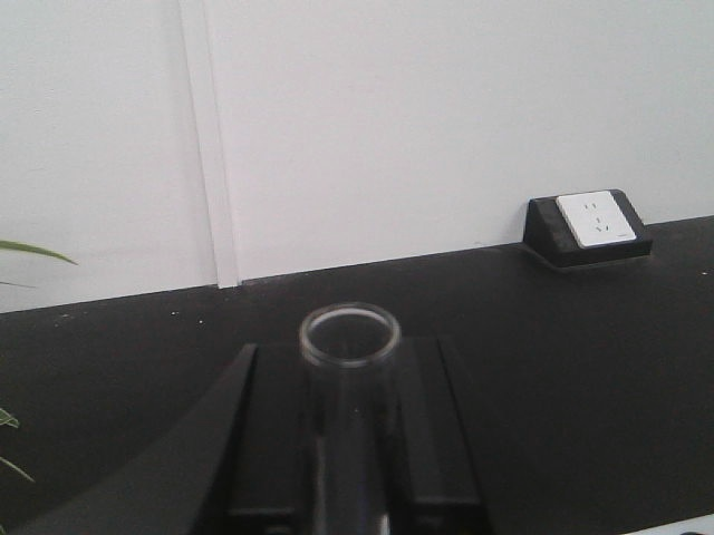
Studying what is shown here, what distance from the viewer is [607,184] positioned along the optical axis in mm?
823

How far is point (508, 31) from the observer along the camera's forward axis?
0.687 metres

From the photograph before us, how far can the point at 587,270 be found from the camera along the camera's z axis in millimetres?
746

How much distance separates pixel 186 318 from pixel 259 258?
4.97 inches

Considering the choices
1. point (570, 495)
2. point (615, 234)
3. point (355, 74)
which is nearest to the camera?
point (570, 495)

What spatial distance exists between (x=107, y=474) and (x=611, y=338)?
517 mm

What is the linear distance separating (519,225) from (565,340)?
251 mm

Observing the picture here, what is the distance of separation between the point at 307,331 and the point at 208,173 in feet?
1.933

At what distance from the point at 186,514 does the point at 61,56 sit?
0.623m

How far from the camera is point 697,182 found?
2.834 ft

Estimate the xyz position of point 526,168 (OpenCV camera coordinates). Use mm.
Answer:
(251, -109, 776)

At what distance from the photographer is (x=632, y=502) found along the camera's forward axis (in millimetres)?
418

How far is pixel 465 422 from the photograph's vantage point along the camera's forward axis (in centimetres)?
9.0

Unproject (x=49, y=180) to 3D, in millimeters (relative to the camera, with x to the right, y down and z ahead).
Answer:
(-337, -75, 621)

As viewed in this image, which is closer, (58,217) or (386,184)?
(58,217)

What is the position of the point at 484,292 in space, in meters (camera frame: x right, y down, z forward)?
(0.174, 0.059, 0.698)

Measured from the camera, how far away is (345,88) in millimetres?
663

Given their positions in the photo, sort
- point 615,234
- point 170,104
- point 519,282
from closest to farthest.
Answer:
point 170,104 → point 519,282 → point 615,234

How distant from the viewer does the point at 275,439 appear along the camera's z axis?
0.290ft

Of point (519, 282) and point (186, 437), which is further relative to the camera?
point (519, 282)

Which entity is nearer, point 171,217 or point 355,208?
point 171,217

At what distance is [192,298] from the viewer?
695mm

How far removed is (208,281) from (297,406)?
2.138ft
